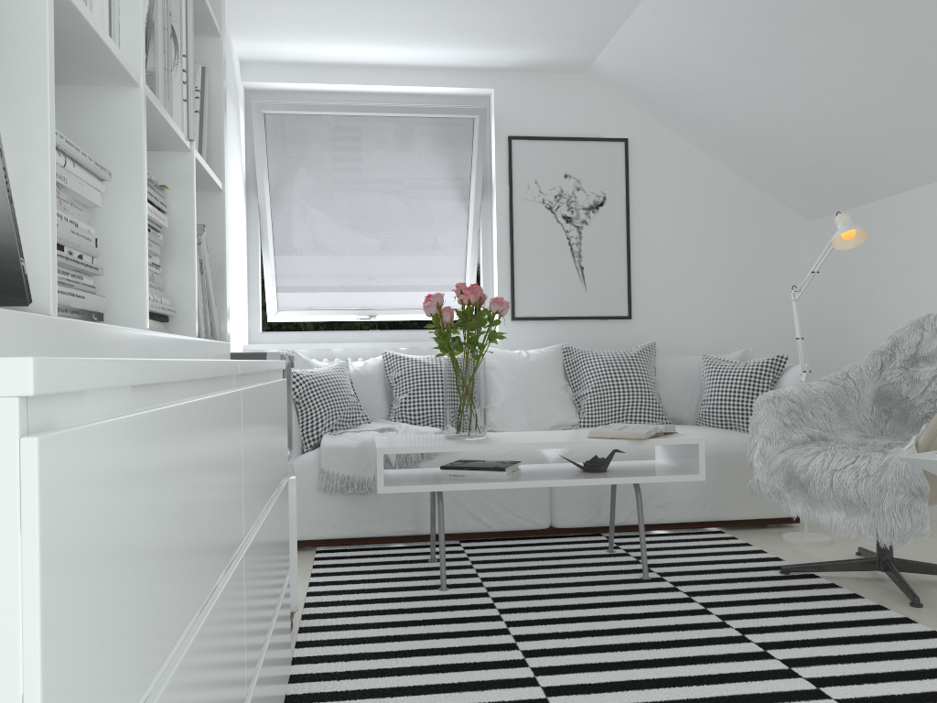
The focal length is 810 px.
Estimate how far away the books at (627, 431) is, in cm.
312.3
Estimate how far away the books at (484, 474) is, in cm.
309.4
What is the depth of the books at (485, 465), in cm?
310.2
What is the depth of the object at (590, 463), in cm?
314.4
